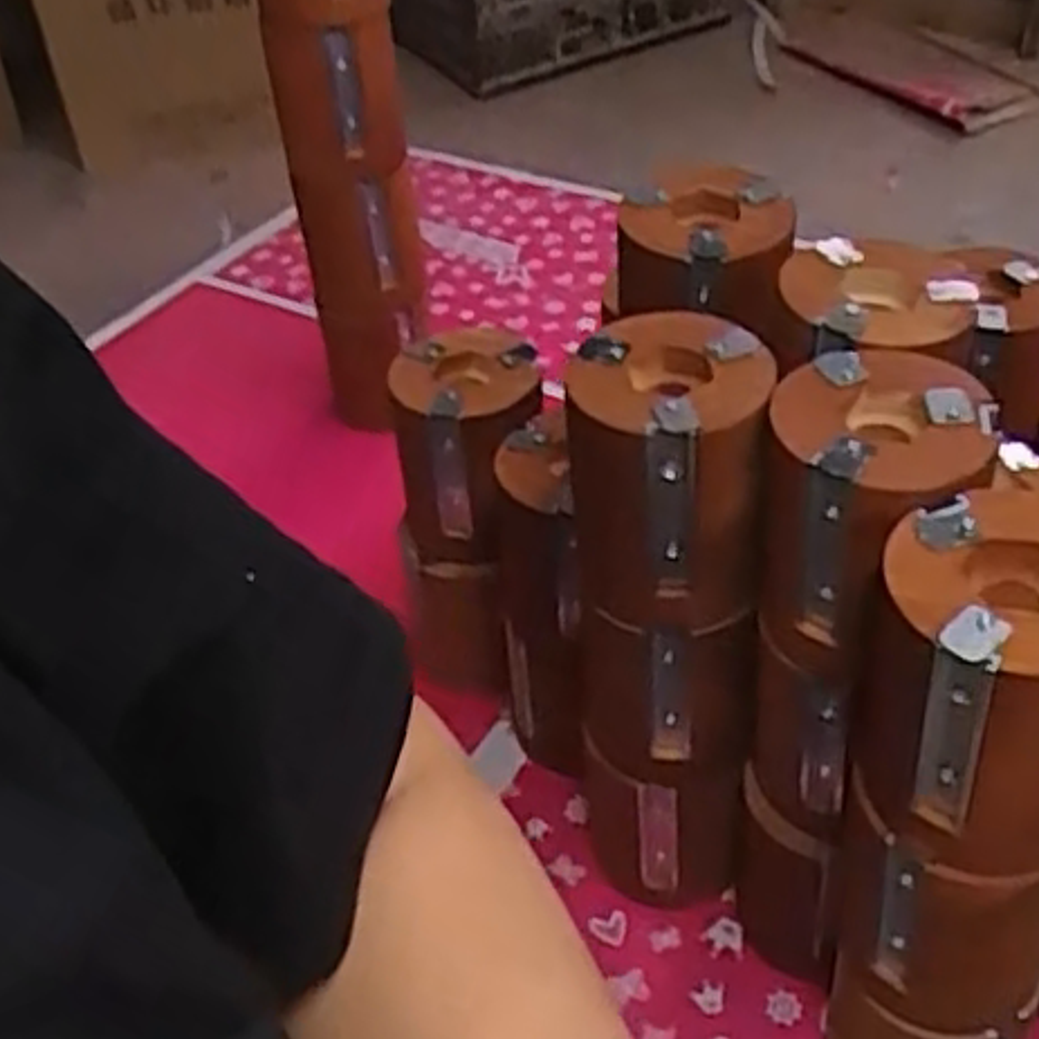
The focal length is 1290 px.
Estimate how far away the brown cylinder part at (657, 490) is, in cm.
52.0
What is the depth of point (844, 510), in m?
0.450
